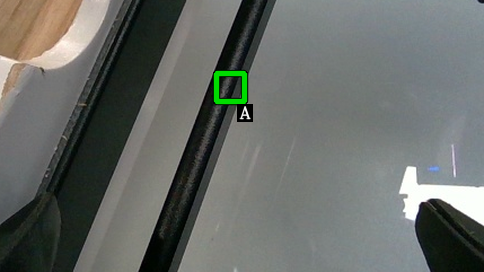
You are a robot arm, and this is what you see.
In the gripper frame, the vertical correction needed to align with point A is 0.018 meters up.
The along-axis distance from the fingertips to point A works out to 0.027 meters.
